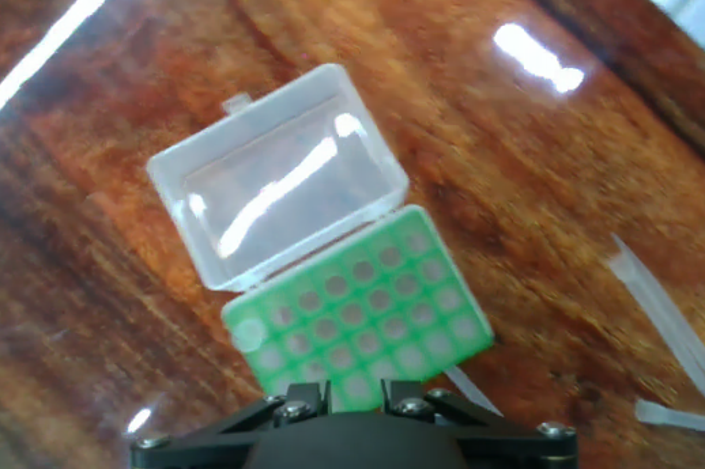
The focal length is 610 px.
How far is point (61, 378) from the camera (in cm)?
45.8
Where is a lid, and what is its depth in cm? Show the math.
Pixel: (276, 180)
Edges: (180, 232), (375, 125)
Size in pixels = sqrt((375 - 180)^2 + (232 - 125)^2) = 222 px
Actual size ≈ 16.4 cm
Depth = focal length * actual size / size in pixels = 610 * 16.4 / 222 = 45.1 cm
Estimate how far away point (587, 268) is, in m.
0.461
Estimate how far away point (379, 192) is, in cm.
45.6
